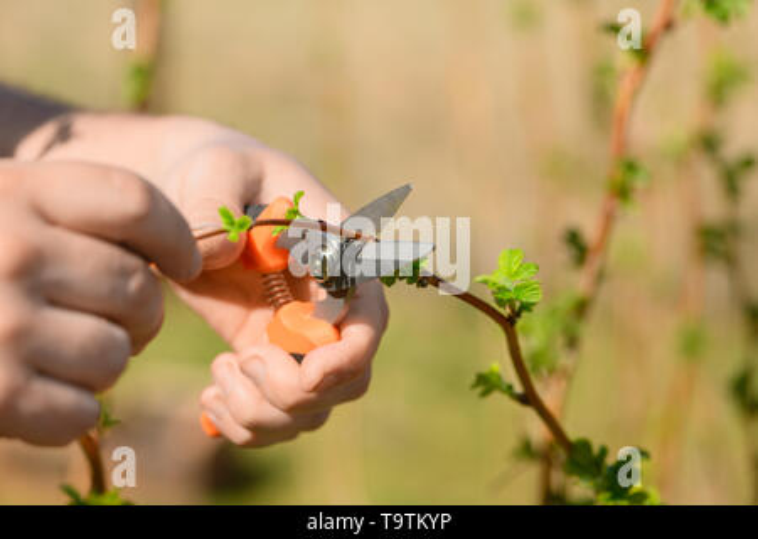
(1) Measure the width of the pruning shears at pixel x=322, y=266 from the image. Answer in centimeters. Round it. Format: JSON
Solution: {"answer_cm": 7}
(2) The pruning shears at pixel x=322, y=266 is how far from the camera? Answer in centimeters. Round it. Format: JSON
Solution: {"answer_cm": 58}
